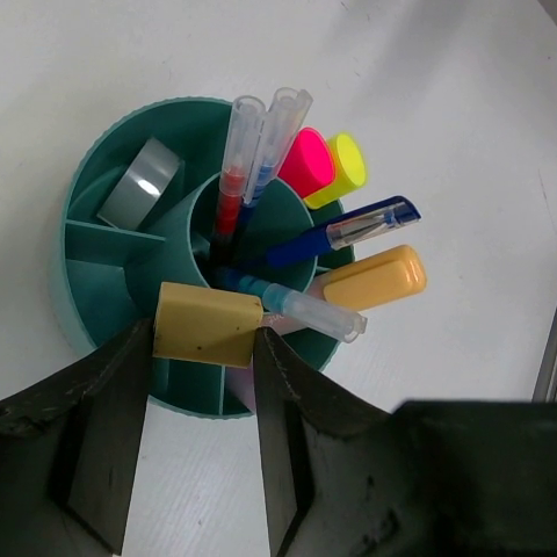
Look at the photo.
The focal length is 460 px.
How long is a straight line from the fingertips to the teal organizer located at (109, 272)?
approximately 111 millimetres
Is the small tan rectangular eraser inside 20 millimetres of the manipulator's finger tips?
yes
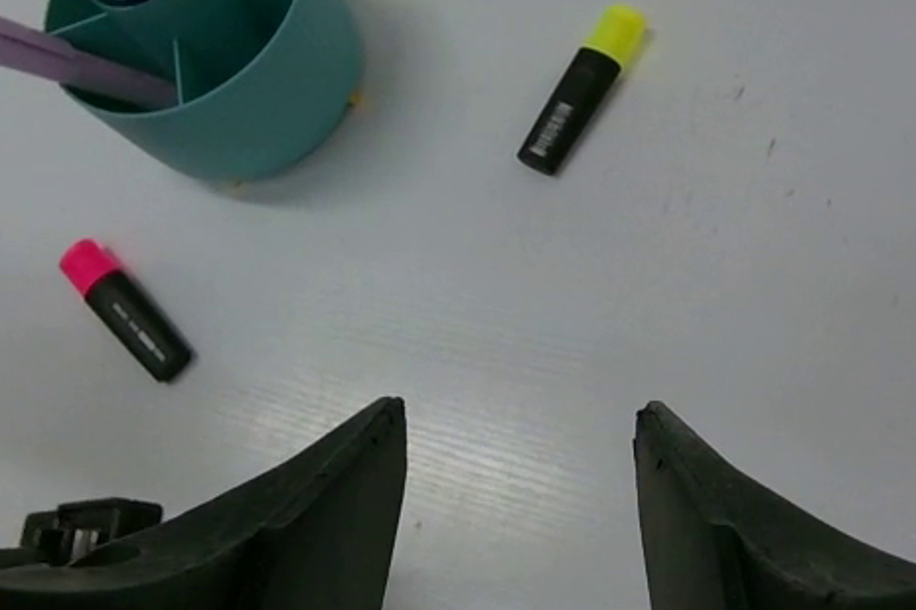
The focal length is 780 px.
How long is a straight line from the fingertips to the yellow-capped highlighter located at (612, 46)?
approximately 329 millimetres
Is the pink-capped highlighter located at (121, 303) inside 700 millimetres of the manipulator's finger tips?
yes
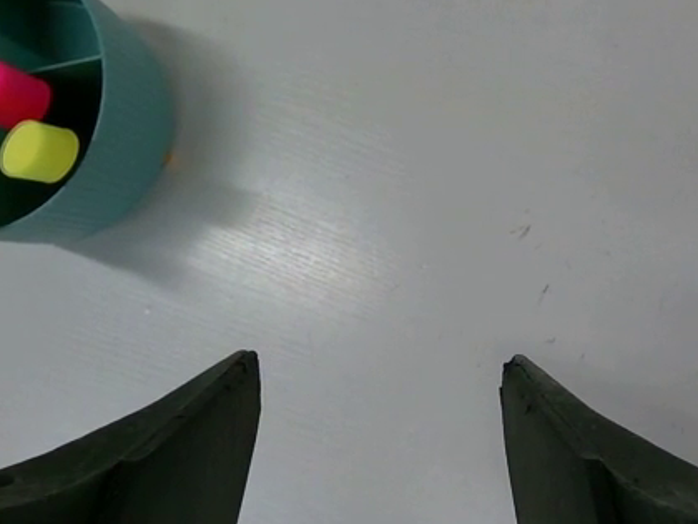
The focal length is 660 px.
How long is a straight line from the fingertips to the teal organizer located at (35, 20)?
approximately 356 millimetres
